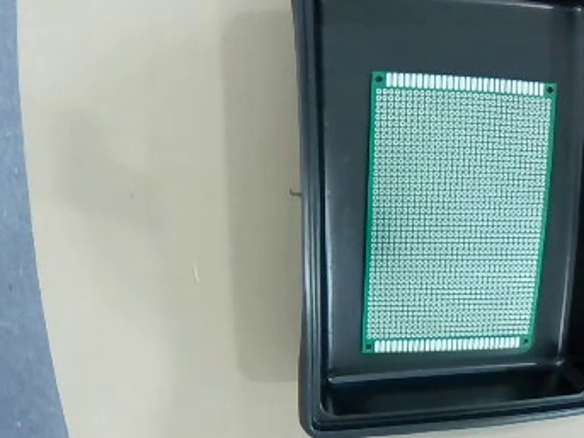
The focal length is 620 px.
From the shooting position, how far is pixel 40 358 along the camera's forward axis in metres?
1.170

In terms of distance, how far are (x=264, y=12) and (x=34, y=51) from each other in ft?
0.309

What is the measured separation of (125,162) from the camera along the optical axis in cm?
24.3

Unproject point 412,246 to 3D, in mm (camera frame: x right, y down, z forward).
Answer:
(50, 11, 253)

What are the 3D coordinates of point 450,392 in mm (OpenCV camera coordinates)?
(69, 75, 253)

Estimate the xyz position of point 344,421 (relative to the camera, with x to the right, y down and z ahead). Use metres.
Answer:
(0.021, 0.082, 0.239)

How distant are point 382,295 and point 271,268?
0.159ft

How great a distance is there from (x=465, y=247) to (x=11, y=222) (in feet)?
3.448

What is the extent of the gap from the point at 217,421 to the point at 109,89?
15.3 cm

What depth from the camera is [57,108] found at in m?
0.236

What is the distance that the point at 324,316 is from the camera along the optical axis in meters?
0.239

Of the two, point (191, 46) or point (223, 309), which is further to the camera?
point (223, 309)

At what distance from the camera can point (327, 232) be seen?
245mm

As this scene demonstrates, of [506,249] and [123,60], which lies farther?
[506,249]

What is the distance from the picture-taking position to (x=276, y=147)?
9.61 inches

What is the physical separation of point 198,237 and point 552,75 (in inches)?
6.43

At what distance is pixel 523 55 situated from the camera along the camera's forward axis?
23.7 centimetres

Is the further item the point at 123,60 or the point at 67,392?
the point at 67,392

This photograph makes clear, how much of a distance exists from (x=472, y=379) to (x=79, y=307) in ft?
0.582

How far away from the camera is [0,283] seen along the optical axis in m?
1.130

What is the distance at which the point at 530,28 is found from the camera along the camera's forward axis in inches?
9.24
